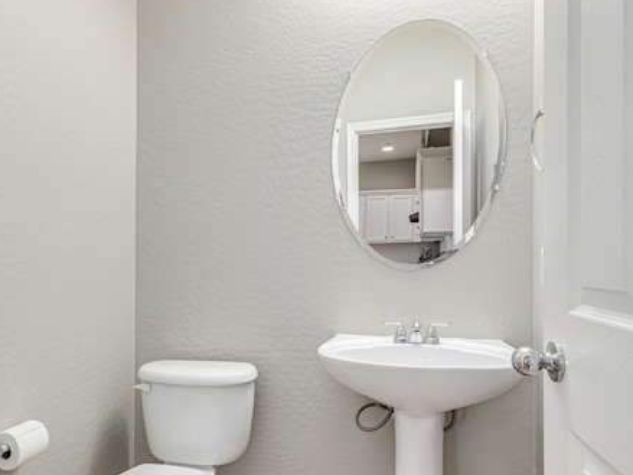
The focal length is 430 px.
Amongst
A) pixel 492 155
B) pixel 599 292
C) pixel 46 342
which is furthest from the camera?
pixel 492 155

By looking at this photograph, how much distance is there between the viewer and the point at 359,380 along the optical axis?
1.25m

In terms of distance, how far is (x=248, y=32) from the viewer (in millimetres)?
1785

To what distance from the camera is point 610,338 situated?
1.83 ft

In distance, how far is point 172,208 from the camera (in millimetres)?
1800

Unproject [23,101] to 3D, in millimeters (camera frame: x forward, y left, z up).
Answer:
(1263, 891, 411)

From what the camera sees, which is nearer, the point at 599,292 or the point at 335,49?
the point at 599,292

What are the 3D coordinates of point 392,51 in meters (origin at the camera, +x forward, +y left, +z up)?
(1.66, -0.27, 0.68)

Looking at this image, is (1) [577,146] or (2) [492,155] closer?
(1) [577,146]

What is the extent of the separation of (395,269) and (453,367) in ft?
1.64

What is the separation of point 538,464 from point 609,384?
1.12 meters

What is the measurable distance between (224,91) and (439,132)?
867mm

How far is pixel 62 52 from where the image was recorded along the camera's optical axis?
4.69ft

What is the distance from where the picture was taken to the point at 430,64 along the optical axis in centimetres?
164

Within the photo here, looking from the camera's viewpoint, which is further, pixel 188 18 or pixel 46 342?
pixel 188 18

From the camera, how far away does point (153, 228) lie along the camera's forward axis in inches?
71.2

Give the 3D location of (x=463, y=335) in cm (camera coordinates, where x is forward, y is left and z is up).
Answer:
(154, -51, -35)

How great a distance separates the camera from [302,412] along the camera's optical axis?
1634mm

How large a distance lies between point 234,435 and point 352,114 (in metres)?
1.27

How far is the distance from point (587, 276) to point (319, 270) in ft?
3.56

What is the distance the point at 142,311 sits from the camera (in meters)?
1.80

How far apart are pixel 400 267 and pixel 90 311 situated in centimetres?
116

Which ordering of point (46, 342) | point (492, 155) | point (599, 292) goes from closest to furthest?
point (599, 292)
point (46, 342)
point (492, 155)
